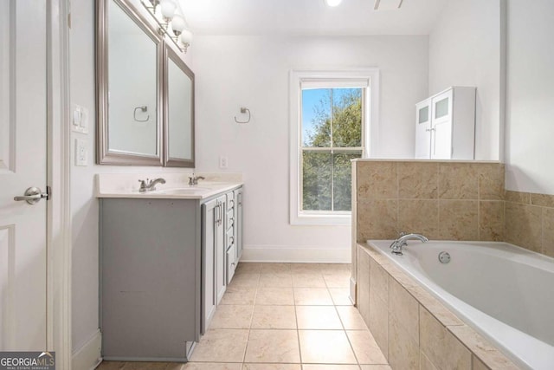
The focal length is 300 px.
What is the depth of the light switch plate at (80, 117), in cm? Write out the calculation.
Edge pixels: (79, 105), (79, 132)
Physical span ≈ 12.7 cm
Apparent span = 132 - 105 = 27 px
Depth = focal length × physical span / apparent span = 300 × 12.7 / 27 = 141.1 cm
